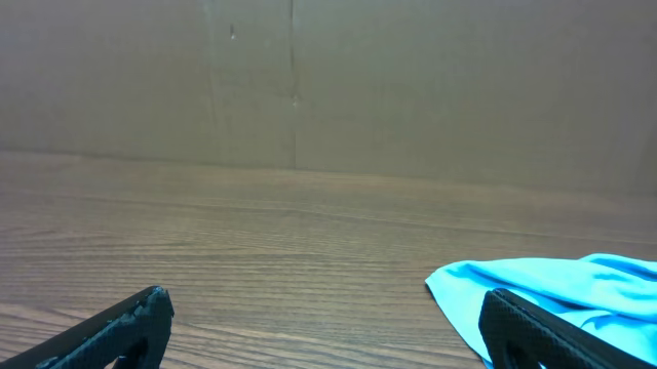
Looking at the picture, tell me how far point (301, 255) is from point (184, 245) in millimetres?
149

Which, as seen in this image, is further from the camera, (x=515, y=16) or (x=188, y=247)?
(x=515, y=16)

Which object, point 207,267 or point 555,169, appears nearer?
point 207,267

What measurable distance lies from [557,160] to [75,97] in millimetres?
901

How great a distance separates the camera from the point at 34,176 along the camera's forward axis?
0.585m

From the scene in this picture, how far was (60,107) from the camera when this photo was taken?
0.642 meters

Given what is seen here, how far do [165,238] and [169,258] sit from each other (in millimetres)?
48

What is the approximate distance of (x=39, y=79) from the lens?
62.1cm

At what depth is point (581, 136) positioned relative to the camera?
56.6 cm

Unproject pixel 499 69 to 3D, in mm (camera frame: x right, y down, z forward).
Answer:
(281, -184, 534)

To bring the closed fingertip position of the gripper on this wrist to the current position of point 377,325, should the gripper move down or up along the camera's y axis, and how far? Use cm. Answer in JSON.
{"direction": "down", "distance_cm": 10.0}

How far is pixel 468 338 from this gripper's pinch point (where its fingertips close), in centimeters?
26.6

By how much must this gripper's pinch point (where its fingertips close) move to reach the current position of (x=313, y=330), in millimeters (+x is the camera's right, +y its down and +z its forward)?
(-11, 102, 212)

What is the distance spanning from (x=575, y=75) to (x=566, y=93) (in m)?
0.030

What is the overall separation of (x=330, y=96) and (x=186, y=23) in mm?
268

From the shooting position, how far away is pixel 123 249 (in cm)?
40.5

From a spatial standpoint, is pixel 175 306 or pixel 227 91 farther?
pixel 227 91

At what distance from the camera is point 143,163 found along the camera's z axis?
65.3 centimetres

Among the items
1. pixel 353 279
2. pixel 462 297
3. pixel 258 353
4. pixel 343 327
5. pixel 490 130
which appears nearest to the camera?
pixel 258 353

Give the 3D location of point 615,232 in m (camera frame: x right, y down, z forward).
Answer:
(0.416, 0.071, 0.474)

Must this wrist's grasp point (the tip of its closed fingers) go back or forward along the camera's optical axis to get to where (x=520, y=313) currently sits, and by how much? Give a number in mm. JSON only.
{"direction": "back", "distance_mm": 18}

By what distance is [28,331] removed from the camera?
0.296 m

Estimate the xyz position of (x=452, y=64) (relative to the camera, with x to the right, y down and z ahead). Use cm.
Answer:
(20.5, -19.3, 53.8)

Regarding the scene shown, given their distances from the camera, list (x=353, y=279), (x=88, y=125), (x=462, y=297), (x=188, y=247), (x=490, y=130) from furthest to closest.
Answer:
1. (x=88, y=125)
2. (x=490, y=130)
3. (x=188, y=247)
4. (x=353, y=279)
5. (x=462, y=297)

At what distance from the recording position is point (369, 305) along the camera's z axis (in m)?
0.336

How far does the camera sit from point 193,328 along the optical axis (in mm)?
304

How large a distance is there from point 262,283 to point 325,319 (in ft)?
0.273
